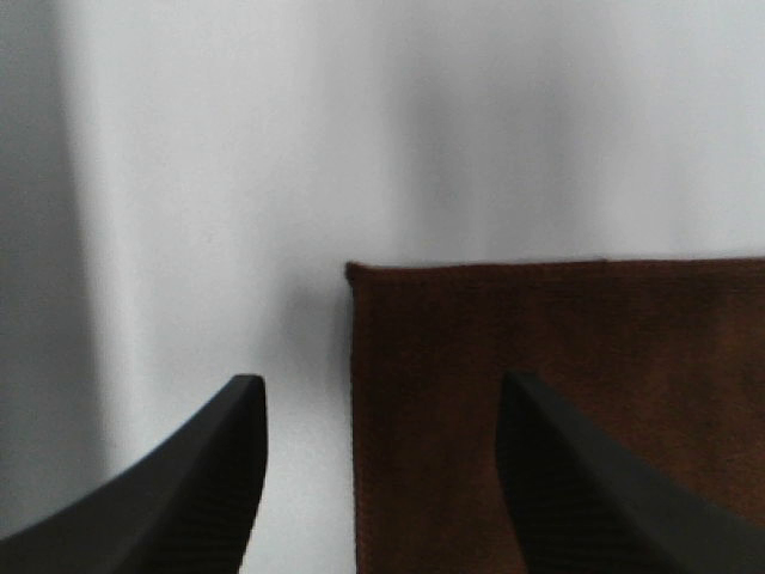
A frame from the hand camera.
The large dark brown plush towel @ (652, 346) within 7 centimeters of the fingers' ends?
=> No
